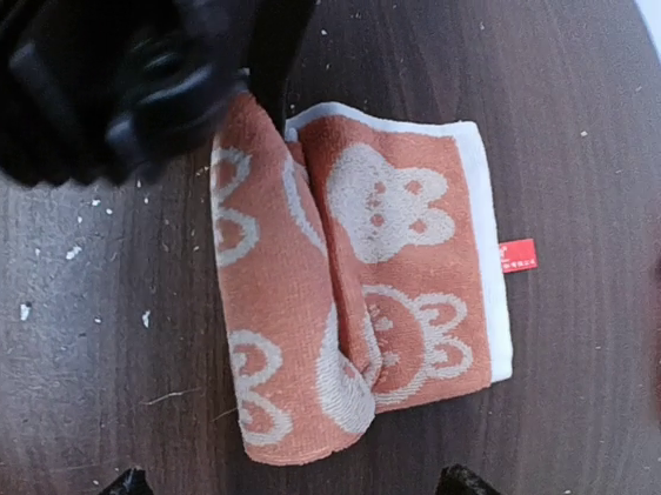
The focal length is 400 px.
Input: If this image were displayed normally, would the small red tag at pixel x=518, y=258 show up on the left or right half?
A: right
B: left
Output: A
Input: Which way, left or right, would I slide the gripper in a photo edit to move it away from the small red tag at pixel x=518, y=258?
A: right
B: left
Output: B
